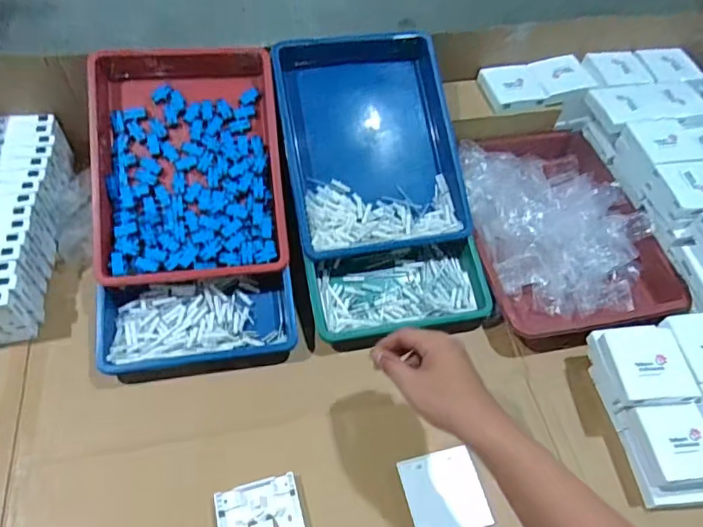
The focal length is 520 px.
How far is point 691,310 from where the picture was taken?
2.236ft

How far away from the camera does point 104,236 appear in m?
0.647

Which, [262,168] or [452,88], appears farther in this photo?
[452,88]

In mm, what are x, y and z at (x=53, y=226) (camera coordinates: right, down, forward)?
(-413, -51, 715)

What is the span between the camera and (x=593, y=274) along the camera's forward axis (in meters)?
0.722

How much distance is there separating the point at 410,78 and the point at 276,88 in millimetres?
203

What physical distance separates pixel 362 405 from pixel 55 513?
347 millimetres

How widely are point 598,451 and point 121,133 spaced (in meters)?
0.728

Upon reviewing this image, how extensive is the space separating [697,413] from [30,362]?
0.786 m

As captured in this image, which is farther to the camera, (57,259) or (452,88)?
(452,88)

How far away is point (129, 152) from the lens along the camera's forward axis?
0.687 meters

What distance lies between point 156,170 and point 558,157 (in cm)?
62.5

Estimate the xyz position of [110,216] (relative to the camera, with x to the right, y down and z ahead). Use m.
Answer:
(-0.307, -0.059, 0.657)

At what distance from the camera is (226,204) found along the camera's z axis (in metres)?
0.689

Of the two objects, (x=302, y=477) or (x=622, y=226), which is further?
(x=622, y=226)

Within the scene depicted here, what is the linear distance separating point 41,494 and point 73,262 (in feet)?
0.975

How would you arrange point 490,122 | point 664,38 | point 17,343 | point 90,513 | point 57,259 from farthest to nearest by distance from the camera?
point 664,38 > point 490,122 > point 57,259 > point 17,343 > point 90,513

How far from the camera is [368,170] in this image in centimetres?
74.2

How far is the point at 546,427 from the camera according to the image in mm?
637

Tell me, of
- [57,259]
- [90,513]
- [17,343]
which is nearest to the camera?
[90,513]

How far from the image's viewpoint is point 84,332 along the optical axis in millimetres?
658

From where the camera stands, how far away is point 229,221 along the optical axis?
68.3 centimetres

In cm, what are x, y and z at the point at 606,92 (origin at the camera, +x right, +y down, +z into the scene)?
(39.5, -26.5, 79.7)
